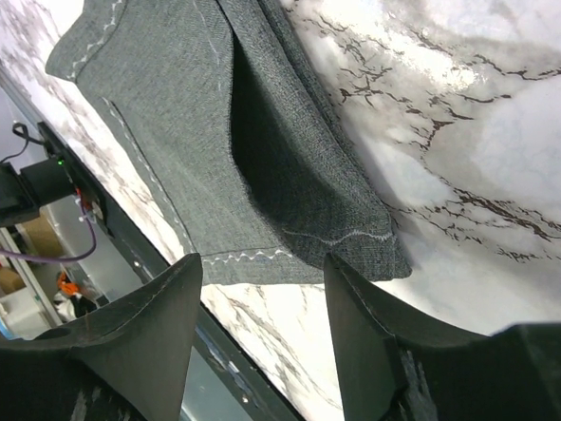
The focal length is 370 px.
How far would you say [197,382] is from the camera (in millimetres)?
610

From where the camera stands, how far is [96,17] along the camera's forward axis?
26.0 cm

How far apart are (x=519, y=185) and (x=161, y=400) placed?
0.421 ft

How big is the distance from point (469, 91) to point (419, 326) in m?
0.085

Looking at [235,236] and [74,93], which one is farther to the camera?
[74,93]

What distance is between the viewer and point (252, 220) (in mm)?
249

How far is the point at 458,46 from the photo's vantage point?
4.68 inches

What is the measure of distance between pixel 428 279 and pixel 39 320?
7.972ft

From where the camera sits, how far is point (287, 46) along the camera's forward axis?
15.9 cm

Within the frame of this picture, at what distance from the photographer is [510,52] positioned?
110 millimetres

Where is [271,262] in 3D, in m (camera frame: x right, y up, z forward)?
(-0.006, -0.035, 0.250)

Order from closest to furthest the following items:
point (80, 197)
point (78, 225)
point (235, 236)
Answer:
1. point (235, 236)
2. point (80, 197)
3. point (78, 225)

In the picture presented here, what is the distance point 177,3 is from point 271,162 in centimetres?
10.4

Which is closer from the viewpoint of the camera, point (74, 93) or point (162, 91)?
point (162, 91)

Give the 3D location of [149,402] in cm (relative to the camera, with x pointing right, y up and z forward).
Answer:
(-3.1, -4.5, 8.6)

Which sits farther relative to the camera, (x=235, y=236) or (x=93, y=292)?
(x=93, y=292)

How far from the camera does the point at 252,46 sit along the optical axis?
0.513ft

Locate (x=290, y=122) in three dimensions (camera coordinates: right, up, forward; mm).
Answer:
(5, 39, 163)

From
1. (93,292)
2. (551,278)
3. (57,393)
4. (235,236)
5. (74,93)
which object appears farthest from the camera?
(93,292)

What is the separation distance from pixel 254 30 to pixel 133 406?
140mm

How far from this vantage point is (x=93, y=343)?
6.4 centimetres

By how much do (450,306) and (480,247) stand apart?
0.123ft

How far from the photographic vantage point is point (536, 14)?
10.2 cm
